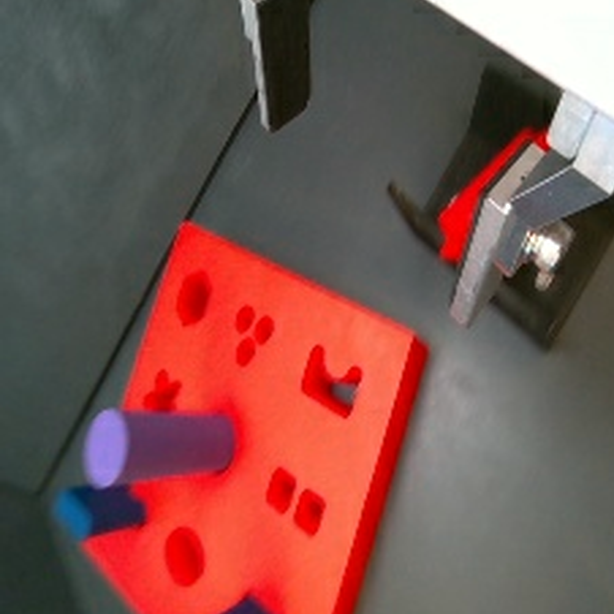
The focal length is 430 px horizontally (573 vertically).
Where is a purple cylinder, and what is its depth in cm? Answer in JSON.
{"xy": [120, 446], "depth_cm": 23.7}
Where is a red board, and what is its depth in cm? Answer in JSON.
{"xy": [292, 525], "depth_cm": 29.4}
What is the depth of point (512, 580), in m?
0.278
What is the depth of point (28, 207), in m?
0.405
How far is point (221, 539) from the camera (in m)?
0.314
